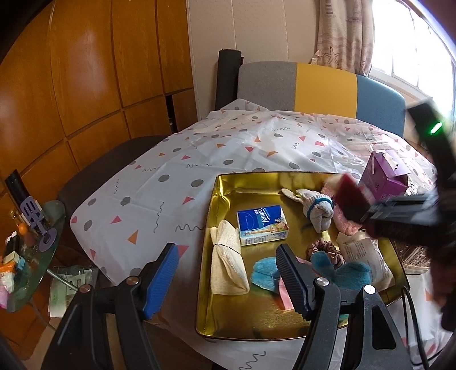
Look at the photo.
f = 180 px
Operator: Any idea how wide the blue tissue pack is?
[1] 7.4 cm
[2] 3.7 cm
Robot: [1] 7.4 cm
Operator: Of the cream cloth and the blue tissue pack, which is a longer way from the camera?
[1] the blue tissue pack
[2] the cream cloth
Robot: [1] the blue tissue pack
